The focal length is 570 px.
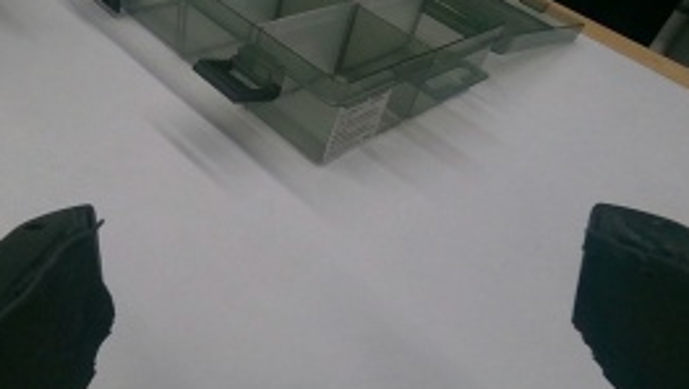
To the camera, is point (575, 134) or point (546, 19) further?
point (546, 19)

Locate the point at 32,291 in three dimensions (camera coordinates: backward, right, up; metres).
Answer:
(-0.067, -0.039, -0.012)

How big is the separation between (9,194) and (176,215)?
2.27 inches

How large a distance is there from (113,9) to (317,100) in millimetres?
137

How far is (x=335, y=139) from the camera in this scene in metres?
0.232

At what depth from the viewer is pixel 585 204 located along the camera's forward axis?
0.890ft

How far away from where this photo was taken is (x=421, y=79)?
244 mm

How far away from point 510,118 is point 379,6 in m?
0.092

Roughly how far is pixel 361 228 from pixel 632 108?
0.740 ft

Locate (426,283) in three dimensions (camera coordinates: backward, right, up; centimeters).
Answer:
(-20.8, 2.9, -3.2)

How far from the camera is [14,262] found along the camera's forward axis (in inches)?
2.77

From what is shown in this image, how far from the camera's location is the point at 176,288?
6.99 inches

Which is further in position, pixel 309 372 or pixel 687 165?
pixel 687 165

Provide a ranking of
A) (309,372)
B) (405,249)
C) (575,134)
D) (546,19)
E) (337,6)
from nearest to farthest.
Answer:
(309,372)
(405,249)
(337,6)
(575,134)
(546,19)

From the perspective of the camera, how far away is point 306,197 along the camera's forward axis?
22.5 centimetres

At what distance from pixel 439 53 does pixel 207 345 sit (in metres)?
0.160

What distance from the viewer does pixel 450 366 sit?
0.605 ft

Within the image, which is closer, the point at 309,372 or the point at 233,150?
the point at 309,372

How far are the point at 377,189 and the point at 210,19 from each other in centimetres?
10.3

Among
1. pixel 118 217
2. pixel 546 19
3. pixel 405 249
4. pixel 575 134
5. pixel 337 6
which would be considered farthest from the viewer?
pixel 546 19

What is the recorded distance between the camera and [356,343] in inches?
7.13

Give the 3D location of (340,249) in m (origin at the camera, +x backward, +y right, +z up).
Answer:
(-0.210, -0.002, -0.020)

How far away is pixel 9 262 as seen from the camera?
7.0 centimetres
